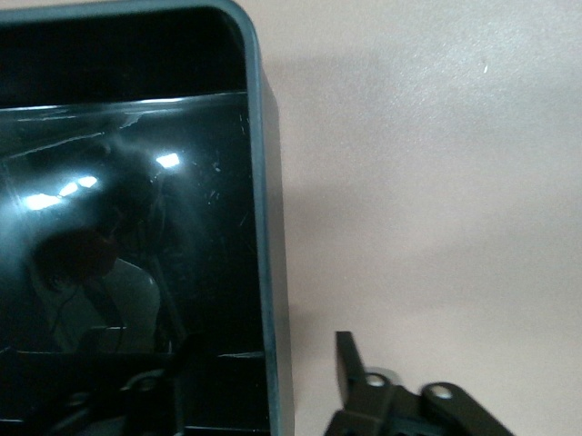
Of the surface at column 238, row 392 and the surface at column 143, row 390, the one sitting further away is the surface at column 238, row 392.
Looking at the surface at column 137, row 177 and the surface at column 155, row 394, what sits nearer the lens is the surface at column 155, row 394.
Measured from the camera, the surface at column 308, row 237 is 21 cm away.
